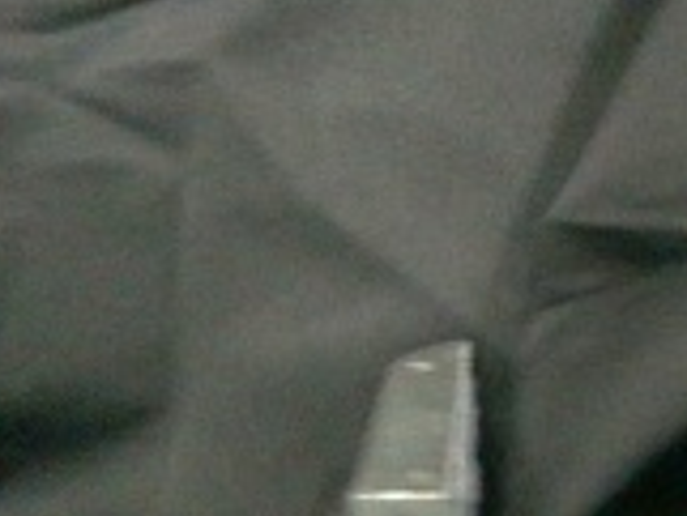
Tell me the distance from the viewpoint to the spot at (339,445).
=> 137mm
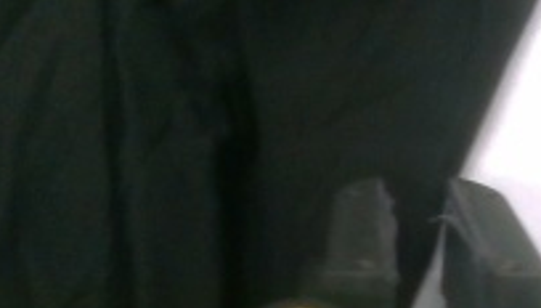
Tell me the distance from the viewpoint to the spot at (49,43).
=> 191mm
